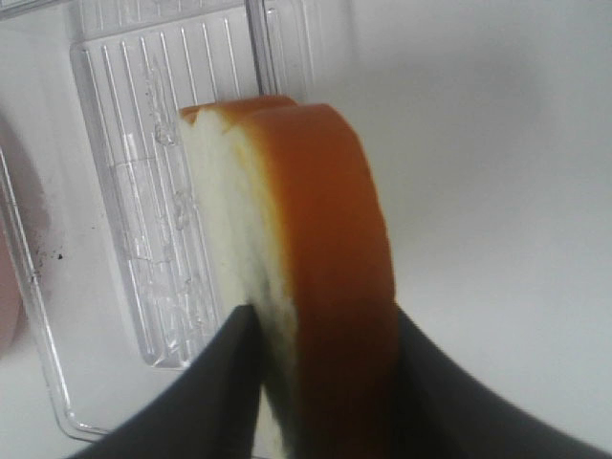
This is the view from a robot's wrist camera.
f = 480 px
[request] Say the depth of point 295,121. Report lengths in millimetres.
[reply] About 103 millimetres from the camera.
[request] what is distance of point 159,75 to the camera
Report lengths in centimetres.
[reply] Roughly 21.8 centimetres.
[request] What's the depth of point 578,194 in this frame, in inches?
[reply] That's 6.7 inches.
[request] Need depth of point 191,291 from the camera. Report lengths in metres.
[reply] Close to 0.241 metres.
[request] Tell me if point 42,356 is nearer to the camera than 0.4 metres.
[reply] Yep
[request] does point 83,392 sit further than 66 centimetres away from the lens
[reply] Nope
